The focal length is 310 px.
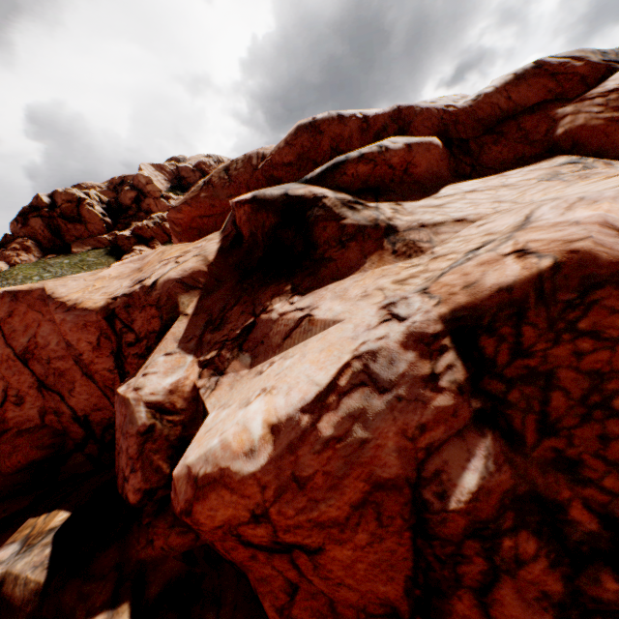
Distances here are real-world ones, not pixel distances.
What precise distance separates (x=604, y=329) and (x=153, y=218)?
229ft

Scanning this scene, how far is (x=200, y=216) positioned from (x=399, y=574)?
2278 cm

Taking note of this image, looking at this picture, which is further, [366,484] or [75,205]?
[75,205]

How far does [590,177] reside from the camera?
9.72 m

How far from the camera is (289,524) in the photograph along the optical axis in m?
5.84

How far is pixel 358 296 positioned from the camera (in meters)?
9.55

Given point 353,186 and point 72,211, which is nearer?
point 353,186

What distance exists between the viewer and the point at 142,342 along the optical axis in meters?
14.3

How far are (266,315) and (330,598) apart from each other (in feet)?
26.0

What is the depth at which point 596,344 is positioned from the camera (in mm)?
5000

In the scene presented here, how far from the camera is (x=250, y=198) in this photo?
582 inches

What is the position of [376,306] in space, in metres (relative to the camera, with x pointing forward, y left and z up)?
(8.52, -1.85, 0.09)

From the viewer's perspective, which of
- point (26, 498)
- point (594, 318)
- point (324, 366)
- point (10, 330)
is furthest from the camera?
point (10, 330)

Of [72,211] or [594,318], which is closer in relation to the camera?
[594,318]

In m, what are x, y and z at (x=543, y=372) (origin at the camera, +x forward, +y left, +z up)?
(5.32, -4.01, -1.09)

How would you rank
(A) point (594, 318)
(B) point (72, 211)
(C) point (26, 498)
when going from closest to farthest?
(A) point (594, 318), (C) point (26, 498), (B) point (72, 211)

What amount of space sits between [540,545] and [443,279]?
5391mm

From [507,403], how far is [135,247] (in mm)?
65249

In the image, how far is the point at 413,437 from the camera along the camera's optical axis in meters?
5.61

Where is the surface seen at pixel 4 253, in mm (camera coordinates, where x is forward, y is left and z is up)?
(52375, 51638, 9411)

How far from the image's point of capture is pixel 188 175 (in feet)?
261

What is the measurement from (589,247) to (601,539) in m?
4.63

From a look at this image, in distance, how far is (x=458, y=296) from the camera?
6809mm
